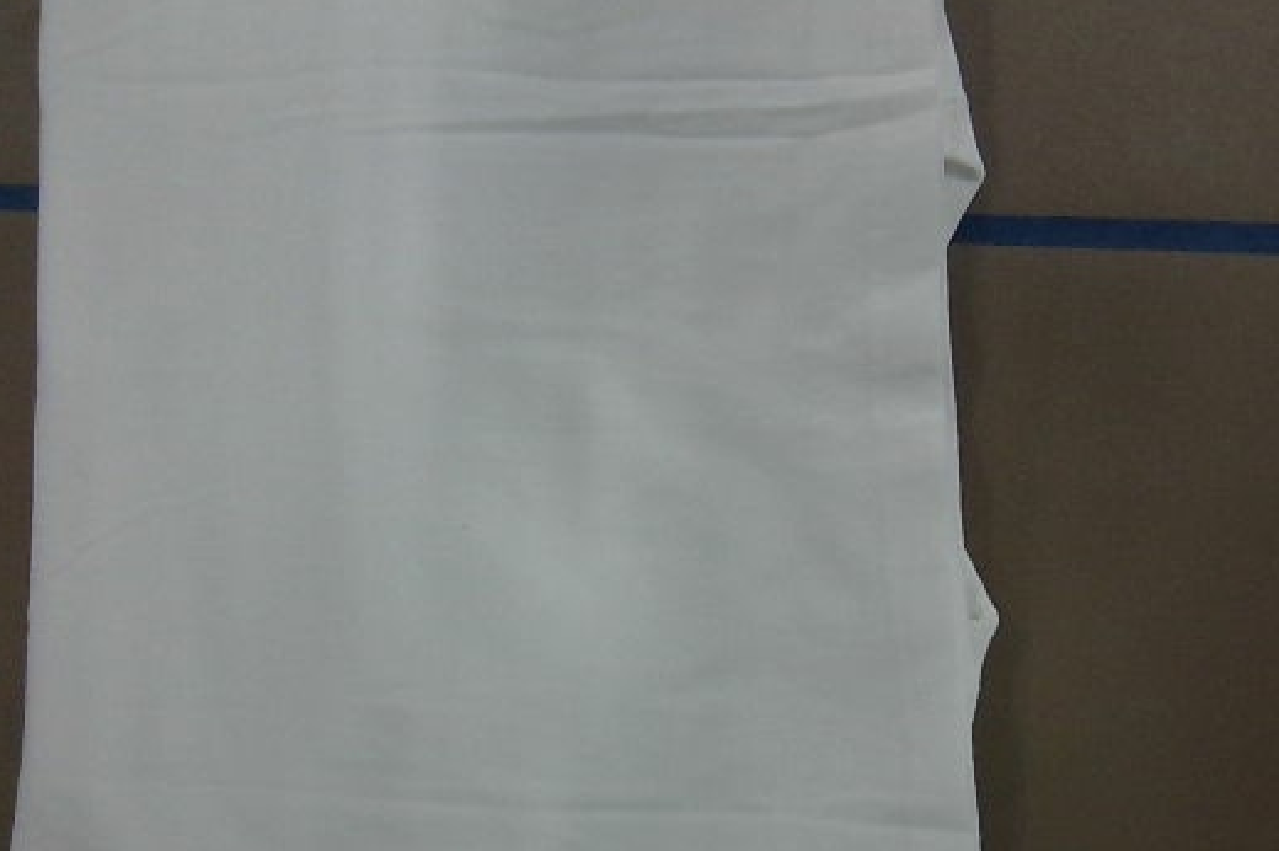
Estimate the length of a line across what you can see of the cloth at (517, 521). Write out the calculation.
True size ≈ 33.5 cm
Edge pixels: (35, 521), (960, 521)
Size in pixels = 960 - 35 = 925 px
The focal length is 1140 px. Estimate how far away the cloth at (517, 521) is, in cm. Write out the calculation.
Depth = focal length * true size / size in pixels = 1140 * 33.5 / 925 = 41.3 cm
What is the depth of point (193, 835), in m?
0.397
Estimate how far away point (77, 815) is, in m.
0.406
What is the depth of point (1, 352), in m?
0.428
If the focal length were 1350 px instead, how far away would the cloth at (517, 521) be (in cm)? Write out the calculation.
Depth = focal length * true size / size in pixels = 1350 * 33.5 / 925 = 48.9 cm
